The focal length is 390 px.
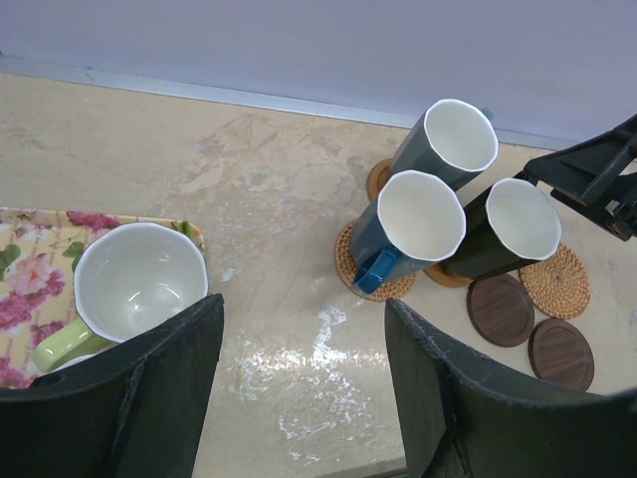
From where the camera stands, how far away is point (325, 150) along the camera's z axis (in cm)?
47.0

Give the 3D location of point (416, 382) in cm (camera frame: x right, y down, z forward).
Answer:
(2.4, 3.6, 10.0)

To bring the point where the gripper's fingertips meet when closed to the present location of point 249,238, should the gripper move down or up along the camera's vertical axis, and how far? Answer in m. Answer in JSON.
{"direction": "up", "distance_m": 0.028}

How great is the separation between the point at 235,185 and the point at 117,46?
0.20m

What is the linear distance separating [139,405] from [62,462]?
0.071 feet

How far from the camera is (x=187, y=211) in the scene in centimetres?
39.9

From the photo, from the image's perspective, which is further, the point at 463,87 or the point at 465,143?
the point at 463,87

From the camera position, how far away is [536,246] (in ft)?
1.18

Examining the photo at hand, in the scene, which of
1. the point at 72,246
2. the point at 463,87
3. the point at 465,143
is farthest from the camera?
the point at 463,87

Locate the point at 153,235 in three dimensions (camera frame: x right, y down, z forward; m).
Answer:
(-0.120, -0.005, 0.270)

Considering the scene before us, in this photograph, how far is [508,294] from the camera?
464mm

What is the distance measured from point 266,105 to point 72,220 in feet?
0.84

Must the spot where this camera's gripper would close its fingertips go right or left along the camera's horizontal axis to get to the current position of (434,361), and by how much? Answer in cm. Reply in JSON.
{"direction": "right", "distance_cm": 3.3}

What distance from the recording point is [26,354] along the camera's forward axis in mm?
316

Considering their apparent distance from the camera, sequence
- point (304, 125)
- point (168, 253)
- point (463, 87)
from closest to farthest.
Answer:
1. point (168, 253)
2. point (304, 125)
3. point (463, 87)

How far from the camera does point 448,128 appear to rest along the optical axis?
399mm

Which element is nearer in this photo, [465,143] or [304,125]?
[465,143]

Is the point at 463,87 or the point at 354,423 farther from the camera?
the point at 463,87

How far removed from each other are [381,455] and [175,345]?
337 mm

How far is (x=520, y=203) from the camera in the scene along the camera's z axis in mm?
379

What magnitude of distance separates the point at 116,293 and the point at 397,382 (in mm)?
224

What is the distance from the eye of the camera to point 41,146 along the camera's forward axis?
1.249ft

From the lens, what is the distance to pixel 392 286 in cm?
42.6

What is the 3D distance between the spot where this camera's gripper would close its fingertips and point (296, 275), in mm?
260

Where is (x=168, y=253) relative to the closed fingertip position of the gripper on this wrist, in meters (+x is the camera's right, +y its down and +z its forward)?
(-0.104, -0.016, 0.131)

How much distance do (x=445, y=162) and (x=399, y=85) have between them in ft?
0.62

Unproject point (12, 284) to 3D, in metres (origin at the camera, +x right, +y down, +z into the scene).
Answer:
(-0.269, 0.036, 0.330)
